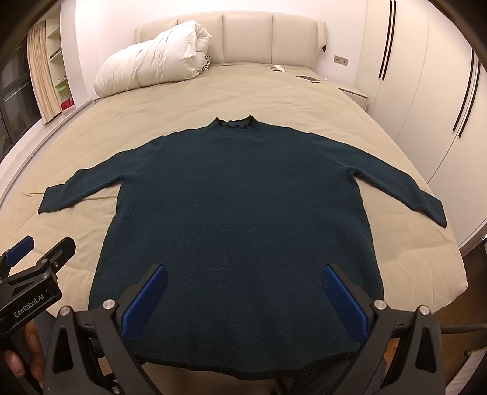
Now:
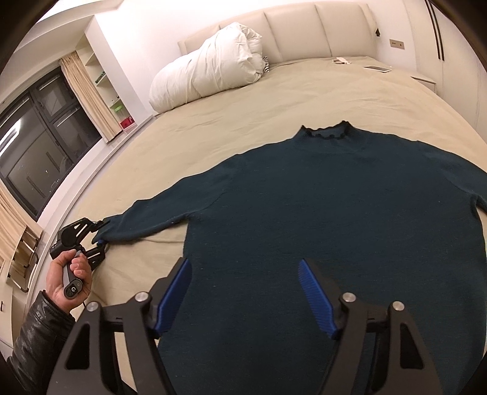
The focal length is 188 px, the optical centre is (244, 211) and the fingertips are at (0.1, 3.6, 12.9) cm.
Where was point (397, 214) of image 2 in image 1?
[274, 177]
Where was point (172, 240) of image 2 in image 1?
[108, 196]
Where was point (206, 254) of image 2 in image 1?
[133, 201]
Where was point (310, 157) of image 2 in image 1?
[215, 139]
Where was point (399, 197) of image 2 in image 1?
[278, 166]
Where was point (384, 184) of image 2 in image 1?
[267, 157]
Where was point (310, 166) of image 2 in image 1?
[213, 145]
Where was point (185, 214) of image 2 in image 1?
[119, 176]
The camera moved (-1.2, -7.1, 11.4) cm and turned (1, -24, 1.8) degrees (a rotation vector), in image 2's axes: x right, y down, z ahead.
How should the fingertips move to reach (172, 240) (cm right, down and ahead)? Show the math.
In image 1: (108, 196)
Lens distortion: too large to triangulate
Depth by eye ≈ 32.6 cm
Right of the camera ≈ -13.3 cm
Down from the camera ≈ 5.5 cm
Offset = (right, down, depth) − fingertips = (-13.3, 5.5, 32.6) − (0.1, 3.6, 12.9) = (-13.4, 1.9, 19.7) cm
Between the fingers? no
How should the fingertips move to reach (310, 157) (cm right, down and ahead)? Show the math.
In image 1: (215, 139)
Lens distortion: too large to triangulate
Depth by eye ≈ 31.5 cm
Right of the camera ≈ 11.9 cm
Down from the camera ≈ -9.8 cm
Offset = (right, down, depth) − fingertips = (11.9, -9.8, 31.5) − (0.1, 3.6, 12.9) = (11.8, -13.4, 18.6) cm
Between the fingers? no
